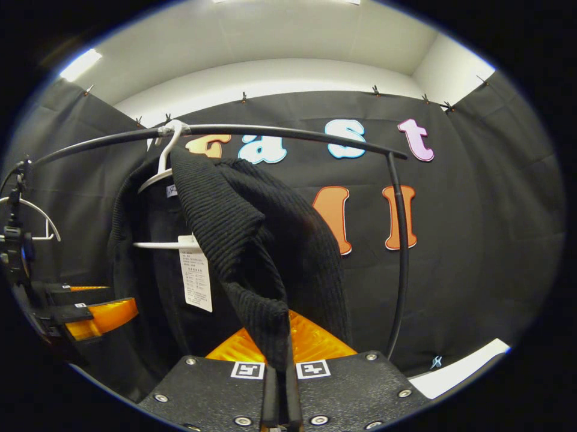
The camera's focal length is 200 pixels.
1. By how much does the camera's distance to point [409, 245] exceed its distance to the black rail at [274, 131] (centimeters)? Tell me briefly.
Roughly 44.9 centimeters.
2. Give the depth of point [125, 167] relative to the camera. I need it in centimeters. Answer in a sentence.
Its depth is about 84.0 centimeters.
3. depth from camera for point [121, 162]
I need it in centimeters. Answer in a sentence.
I'd say 82.8 centimeters.
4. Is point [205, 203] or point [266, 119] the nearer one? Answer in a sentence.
Point [205, 203] is nearer.
